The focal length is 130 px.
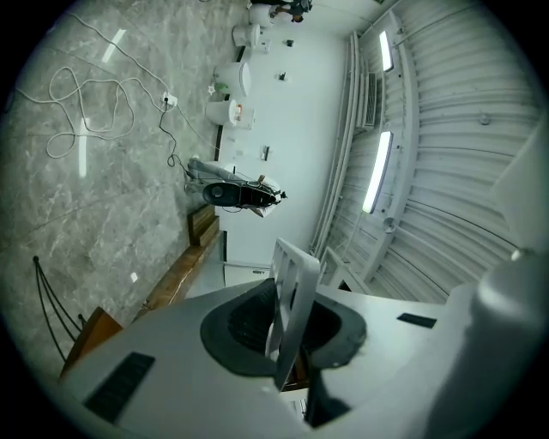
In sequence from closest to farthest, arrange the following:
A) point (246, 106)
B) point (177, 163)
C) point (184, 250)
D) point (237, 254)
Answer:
point (177, 163)
point (184, 250)
point (246, 106)
point (237, 254)

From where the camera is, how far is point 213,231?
2.370m

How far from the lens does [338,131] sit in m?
2.344

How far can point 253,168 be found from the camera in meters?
2.486

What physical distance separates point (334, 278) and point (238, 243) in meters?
2.234

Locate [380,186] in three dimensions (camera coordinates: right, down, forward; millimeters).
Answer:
(1428, -430, 1461)

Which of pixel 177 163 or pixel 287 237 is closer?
pixel 177 163

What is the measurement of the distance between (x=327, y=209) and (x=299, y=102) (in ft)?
7.694

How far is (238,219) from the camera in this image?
2809 mm

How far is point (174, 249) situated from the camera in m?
1.397

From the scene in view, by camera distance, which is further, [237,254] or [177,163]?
[237,254]

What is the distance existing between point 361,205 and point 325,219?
31.60 inches

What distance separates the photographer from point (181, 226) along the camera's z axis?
5.044 feet

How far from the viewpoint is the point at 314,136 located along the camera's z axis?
2.391 meters

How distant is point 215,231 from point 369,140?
3.587 metres

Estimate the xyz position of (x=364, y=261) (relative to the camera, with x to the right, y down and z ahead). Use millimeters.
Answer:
(1513, 757, 1905)

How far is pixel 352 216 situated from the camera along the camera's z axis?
2363mm
